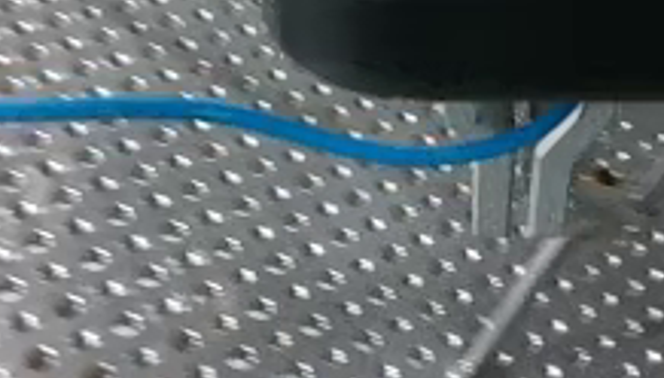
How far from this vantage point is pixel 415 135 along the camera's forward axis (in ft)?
1.32

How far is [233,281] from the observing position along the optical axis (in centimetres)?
34.7

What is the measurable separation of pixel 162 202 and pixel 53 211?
0.04m

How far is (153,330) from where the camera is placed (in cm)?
32.9

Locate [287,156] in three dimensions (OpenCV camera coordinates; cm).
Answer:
(-1.8, -1.3, 38.5)

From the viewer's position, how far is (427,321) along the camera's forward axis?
0.35 meters

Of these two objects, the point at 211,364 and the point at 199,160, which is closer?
the point at 211,364

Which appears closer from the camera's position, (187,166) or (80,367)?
(80,367)

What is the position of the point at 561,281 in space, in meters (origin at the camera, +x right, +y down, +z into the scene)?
(0.094, 0.038, 0.373)

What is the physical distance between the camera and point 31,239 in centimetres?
34.5

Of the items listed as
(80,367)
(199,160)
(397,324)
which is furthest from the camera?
(199,160)

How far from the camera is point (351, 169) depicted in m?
0.39

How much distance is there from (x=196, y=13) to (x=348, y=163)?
0.331 ft

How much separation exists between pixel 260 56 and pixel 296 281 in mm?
116

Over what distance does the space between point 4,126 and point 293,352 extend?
0.14 metres

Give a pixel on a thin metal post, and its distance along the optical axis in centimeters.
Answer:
[510, 303], 29.5 centimeters

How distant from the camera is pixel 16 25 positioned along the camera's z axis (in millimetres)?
398

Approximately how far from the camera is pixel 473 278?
36.5 centimetres
